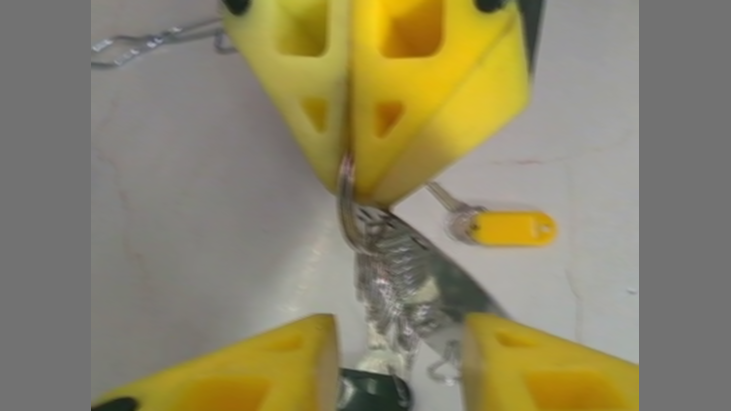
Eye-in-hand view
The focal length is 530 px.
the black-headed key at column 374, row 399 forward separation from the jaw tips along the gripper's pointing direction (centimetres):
10.4
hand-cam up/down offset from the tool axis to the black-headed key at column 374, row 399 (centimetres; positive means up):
-14.6
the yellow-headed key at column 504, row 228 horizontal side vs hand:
right
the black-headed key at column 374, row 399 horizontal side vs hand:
left
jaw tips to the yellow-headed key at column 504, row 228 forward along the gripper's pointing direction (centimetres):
18.1
